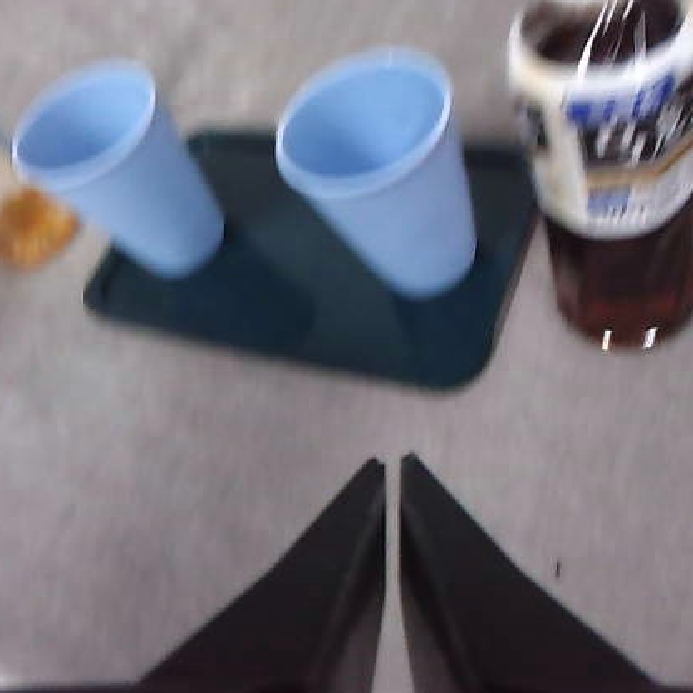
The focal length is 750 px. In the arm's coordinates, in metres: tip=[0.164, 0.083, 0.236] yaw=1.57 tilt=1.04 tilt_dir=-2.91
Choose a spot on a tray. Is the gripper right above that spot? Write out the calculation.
Tray: pixel (285, 291)
Spot straight below the gripper: (582, 691)
Offset right in the picture: about -0.137 m
Offset up in the picture: about 0.207 m
Picture right, in the arm's axes = (cos(yaw), sin(yaw)) = (cos(1.57), sin(1.57)) = (0.001, 1.000)
Picture up, in the arm's axes = (-sin(yaw), cos(yaw)) = (-1.000, 0.001)
Move = offset right * picture right + offset up * picture up = -0.137 * (0.001, 1.000) + 0.207 * (-1.000, 0.001) = (-0.207, -0.137) m
Target = tip + move = (0.164, 0.083) + (-0.207, -0.137) = (-0.043, -0.054) m
Distance to move = sqrt((-0.207)^2 + (-0.137)^2) = 0.248 m
Lined up (within 0.02 m)? 0.248 >= 0.02, so no
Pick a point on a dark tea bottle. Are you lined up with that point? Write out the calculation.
Dark tea bottle: pixel (610, 50)
Spot straight below the gripper: (582, 691)
Offset right in the picture: about 0.053 m
Offset up in the picture: about 0.146 m
Picture right, in the arm's axes = (cos(yaw), sin(yaw)) = (cos(1.57), sin(1.57)) = (0.001, 1.000)
Picture up, in the arm's axes = (-sin(yaw), cos(yaw)) = (-1.000, 0.001)
Move = offset right * picture right + offset up * picture up = 0.053 * (0.001, 1.000) + 0.146 * (-1.000, 0.001) = (-0.146, 0.053) m
Target = tip + move = (0.164, 0.083) + (-0.146, 0.053) = (0.018, 0.136) m
Distance to move = sqrt((-0.146)^2 + 0.053^2) = 0.155 m
Lined up (within 0.02 m)? 0.155 >= 0.02, so no
